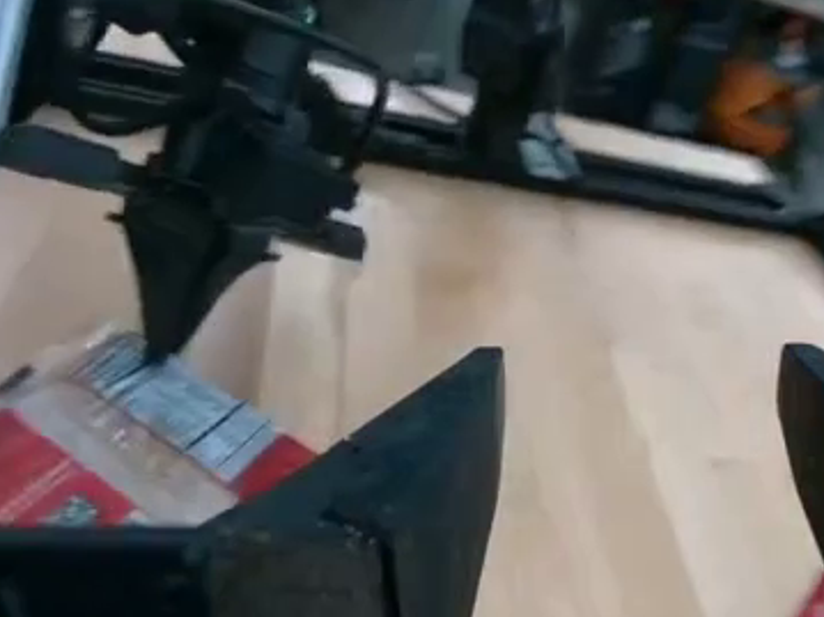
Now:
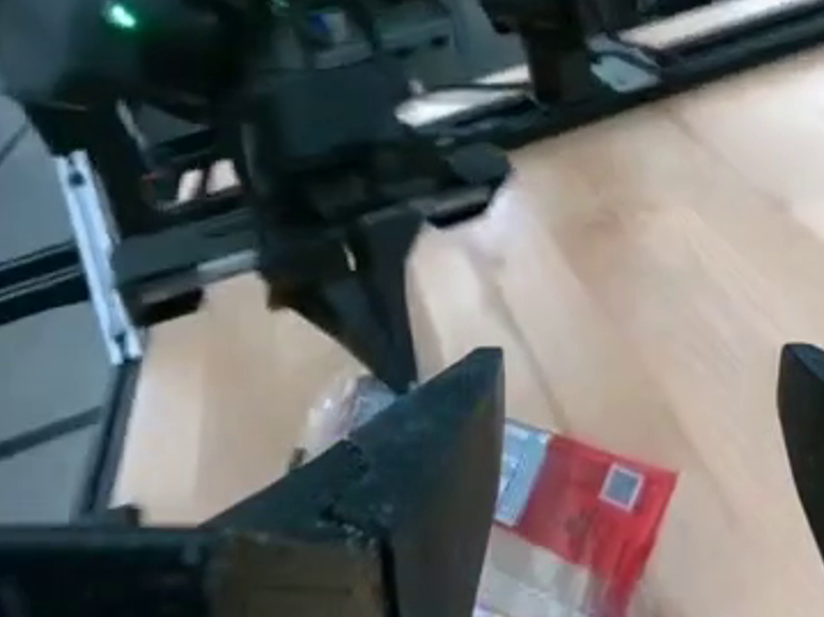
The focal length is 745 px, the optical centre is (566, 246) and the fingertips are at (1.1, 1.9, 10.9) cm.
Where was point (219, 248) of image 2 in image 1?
[105, 168]
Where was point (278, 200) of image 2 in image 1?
[184, 181]
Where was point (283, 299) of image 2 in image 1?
[125, 223]
